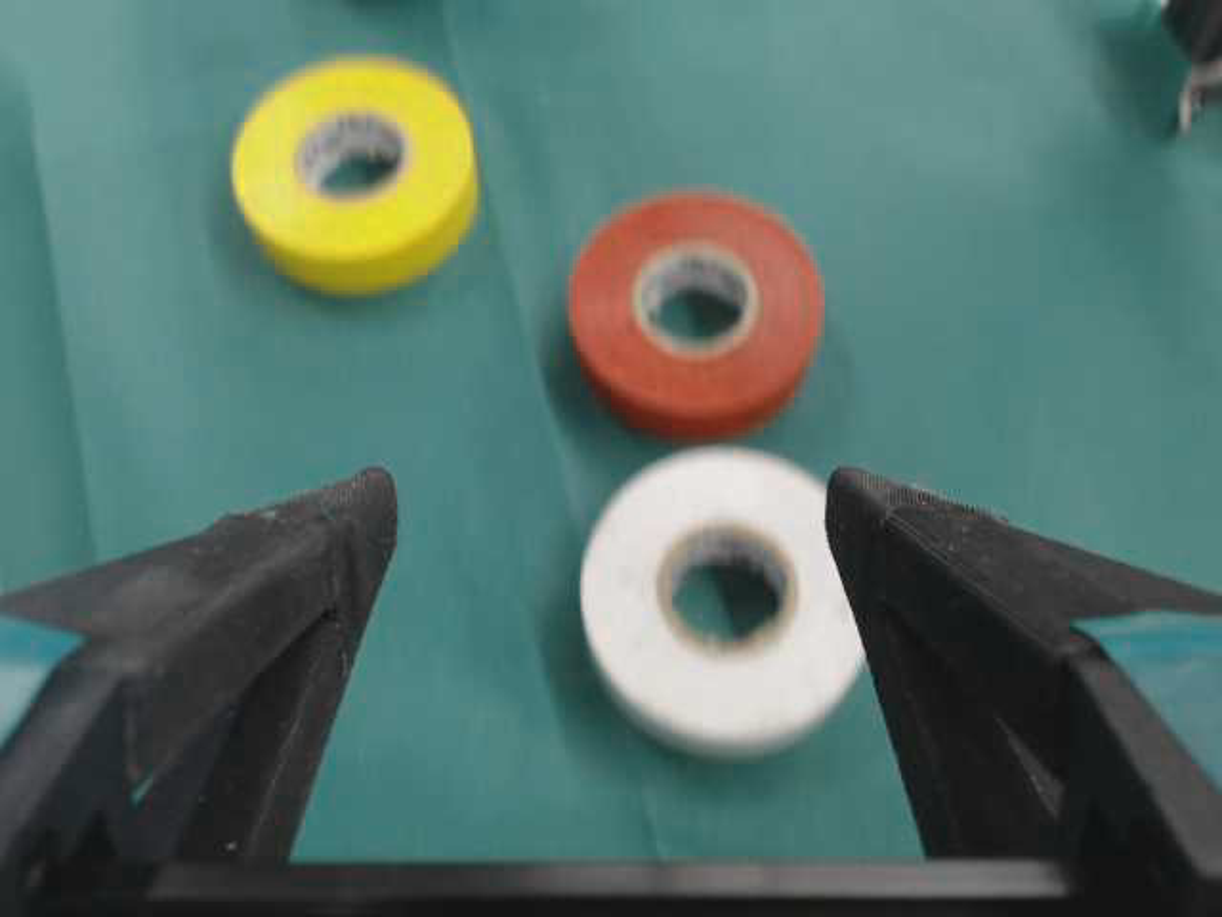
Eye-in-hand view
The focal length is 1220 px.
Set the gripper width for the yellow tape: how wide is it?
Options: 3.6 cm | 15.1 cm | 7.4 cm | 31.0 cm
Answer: 7.4 cm
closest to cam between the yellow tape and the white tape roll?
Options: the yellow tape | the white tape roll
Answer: the white tape roll
